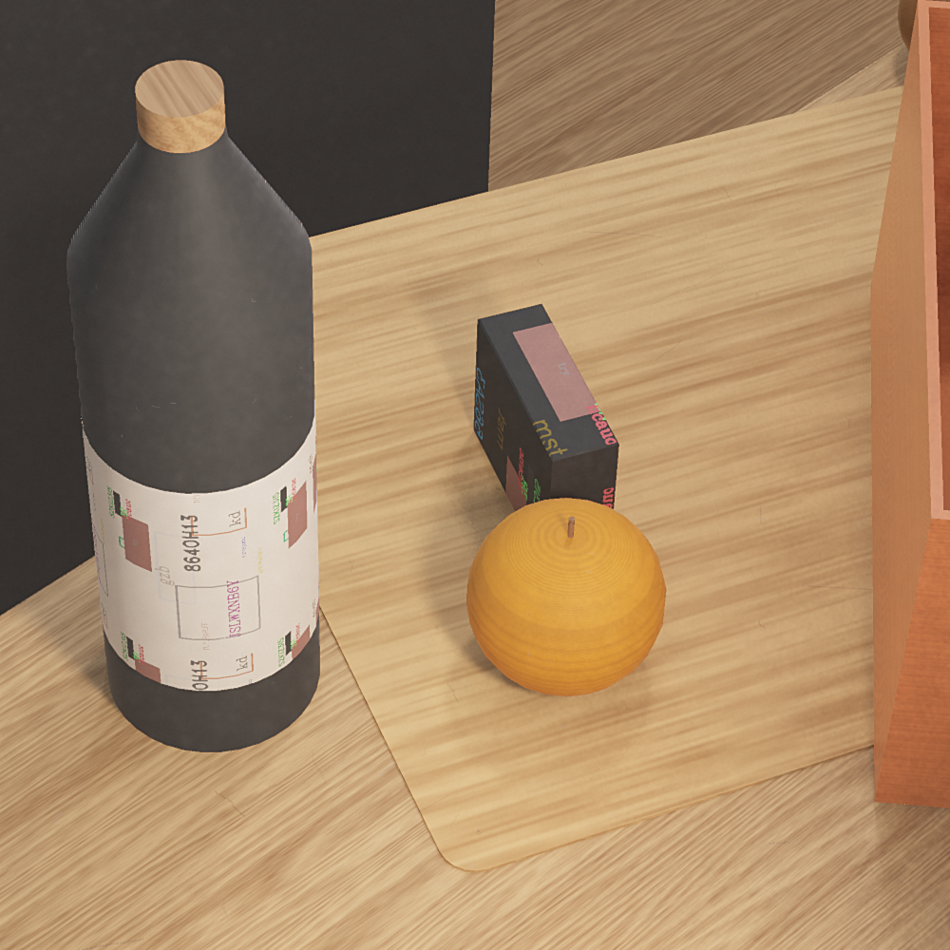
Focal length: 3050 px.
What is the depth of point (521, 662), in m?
1.22
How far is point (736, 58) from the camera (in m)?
2.58
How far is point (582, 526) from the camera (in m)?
1.22
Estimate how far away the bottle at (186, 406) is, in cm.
112.6
